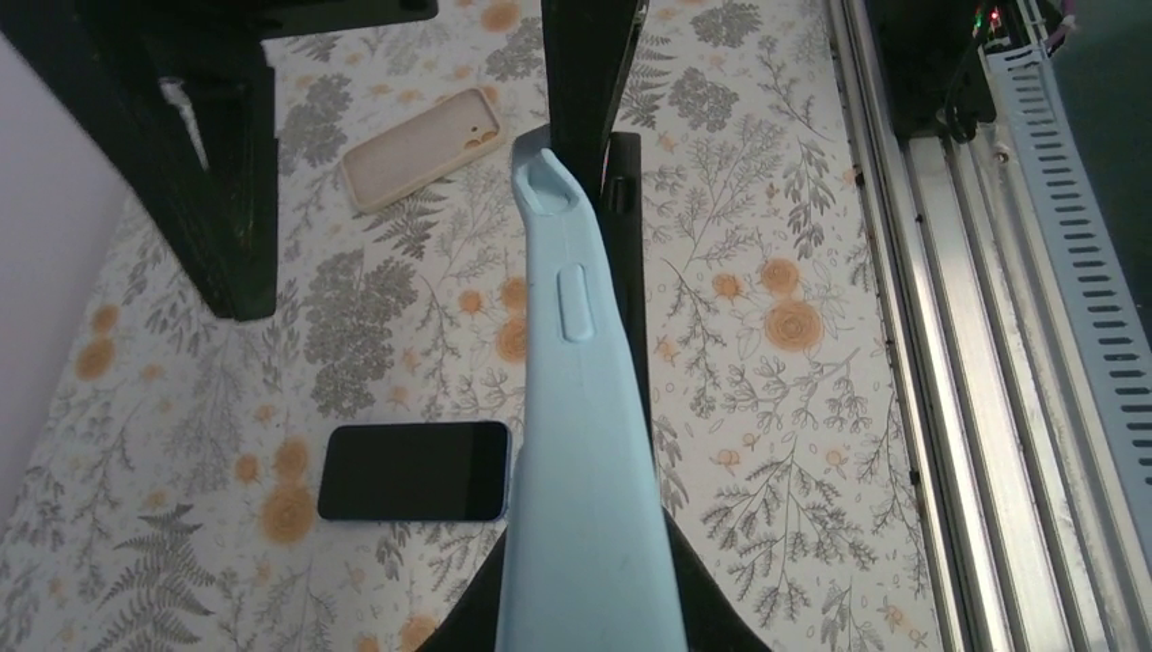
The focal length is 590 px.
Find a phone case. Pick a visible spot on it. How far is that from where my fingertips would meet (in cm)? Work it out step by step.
Where the fingertips would meet: pixel (589, 537), depth ≈ 9.5 cm
Phone case: pixel (442, 139), depth ≈ 55.1 cm
Forward = object depth − fingertip depth = 55.1 − 9.5 = 45.6 cm
Right of the fingertips ≈ -13.0 cm
Down from the fingertips ≈ -20.8 cm
Total distance = √(forward² + right² + down²) = √(45.6² + (-13.0)² + (-20.8)²) = 51.8 cm
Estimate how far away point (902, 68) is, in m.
0.47
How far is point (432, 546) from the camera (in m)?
0.41
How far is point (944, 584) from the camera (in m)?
0.35
